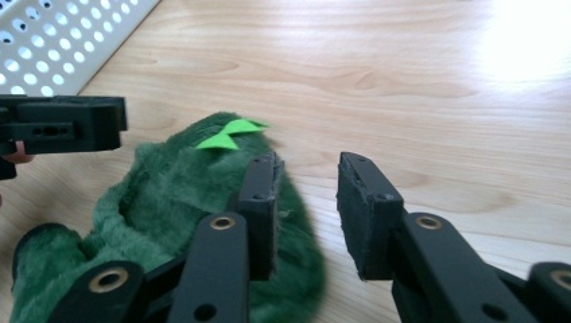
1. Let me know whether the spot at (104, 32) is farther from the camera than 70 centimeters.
nope
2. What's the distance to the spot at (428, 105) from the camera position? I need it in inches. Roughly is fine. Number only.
6
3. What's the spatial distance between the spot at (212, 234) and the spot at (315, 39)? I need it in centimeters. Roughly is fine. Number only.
19
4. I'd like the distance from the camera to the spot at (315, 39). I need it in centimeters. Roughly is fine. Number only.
22
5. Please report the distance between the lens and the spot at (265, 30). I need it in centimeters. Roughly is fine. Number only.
25
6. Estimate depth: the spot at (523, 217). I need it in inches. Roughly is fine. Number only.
5
